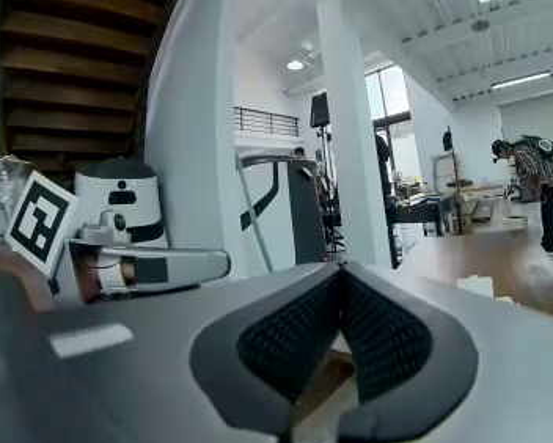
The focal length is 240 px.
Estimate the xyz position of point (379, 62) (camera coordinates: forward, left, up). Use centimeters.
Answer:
(551.7, -293.3, 468.9)

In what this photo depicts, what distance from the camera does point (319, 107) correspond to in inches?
84.05

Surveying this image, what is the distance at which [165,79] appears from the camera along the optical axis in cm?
176.8

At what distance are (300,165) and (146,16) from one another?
1.587m

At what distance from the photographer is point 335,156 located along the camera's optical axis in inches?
60.69

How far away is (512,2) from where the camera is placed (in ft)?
3.136

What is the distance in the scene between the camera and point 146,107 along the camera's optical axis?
2367 mm

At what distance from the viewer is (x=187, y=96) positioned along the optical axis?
1.303 meters

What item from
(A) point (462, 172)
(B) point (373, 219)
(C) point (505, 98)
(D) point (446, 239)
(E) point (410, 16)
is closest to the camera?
(D) point (446, 239)

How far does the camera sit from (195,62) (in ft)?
3.946

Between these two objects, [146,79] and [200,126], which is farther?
[146,79]

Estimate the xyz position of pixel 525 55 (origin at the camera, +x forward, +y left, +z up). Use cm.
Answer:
(182.7, -397.5, 245.1)

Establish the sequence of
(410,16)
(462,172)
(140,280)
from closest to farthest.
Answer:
(140,280) < (410,16) < (462,172)

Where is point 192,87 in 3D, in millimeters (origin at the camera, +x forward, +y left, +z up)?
(1240, 523, 731)

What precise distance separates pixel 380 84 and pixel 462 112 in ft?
8.662

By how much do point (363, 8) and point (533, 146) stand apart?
218.9 centimetres

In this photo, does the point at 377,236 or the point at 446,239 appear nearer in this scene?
the point at 446,239

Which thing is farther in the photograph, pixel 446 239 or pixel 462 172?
pixel 462 172

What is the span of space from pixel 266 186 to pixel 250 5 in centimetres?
511.0

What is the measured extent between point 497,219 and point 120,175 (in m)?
4.974

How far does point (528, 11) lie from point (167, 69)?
3.721 m

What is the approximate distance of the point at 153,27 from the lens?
1.411 meters

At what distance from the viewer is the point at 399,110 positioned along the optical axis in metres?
5.458
